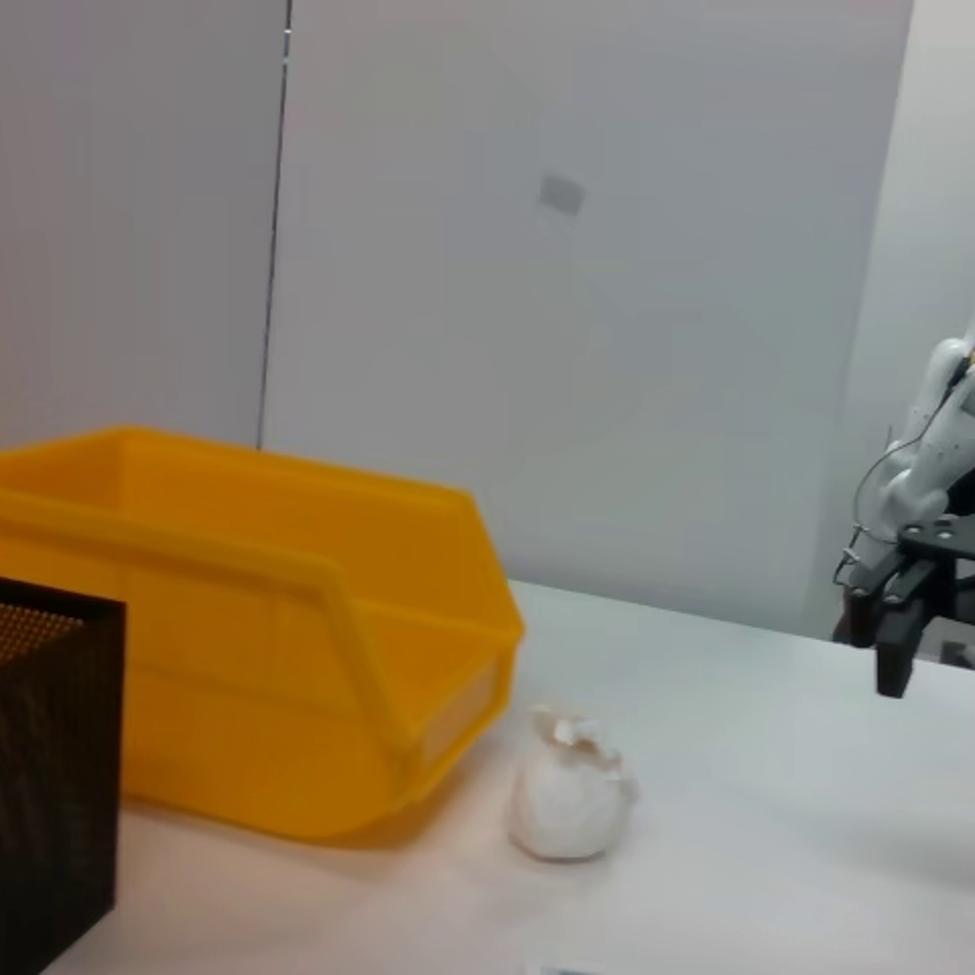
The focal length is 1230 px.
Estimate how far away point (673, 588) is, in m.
0.855
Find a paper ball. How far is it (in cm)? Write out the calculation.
Pixel: (569, 789)
Edges: (556, 859), (591, 721)
Apparent size = sqrt((591 - 556)**2 + (859 - 721)**2) = 142 px
Physical size ~ 5.6 cm
Distance from the camera = focal length * physical size / apparent size = 1230 * 5.6 / 142 = 48.5 cm
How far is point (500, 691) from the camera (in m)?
0.547
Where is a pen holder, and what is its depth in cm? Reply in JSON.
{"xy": [15, 772], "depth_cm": 35.6}
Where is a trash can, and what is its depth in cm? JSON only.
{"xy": [230, 632], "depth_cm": 45.2}
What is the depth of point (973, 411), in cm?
184.9
